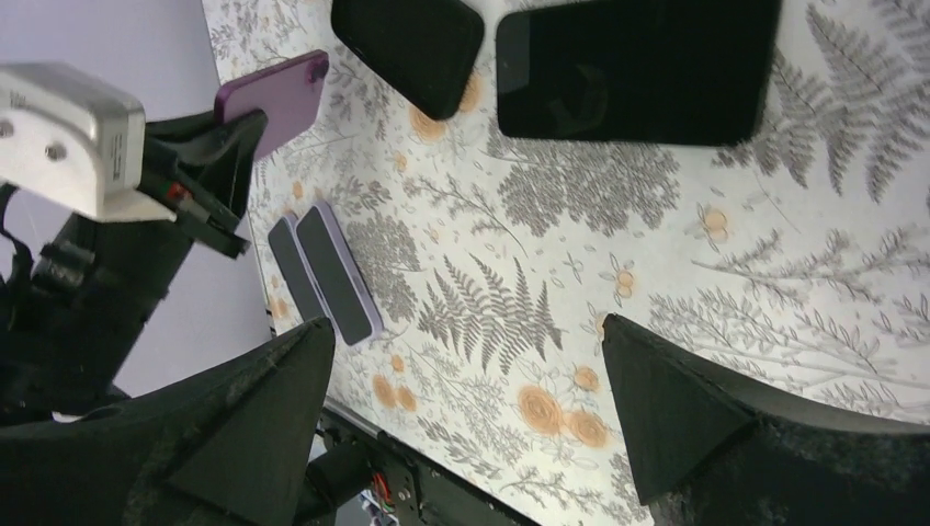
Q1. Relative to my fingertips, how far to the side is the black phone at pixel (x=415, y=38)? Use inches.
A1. 1.5 inches to the left

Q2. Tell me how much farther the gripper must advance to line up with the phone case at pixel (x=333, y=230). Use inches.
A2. 10.0 inches

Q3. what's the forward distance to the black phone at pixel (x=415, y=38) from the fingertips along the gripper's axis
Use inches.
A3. 10.1 inches

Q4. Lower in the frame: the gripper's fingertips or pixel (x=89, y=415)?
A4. pixel (x=89, y=415)

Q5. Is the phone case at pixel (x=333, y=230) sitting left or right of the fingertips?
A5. left

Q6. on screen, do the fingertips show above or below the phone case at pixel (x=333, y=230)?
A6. below

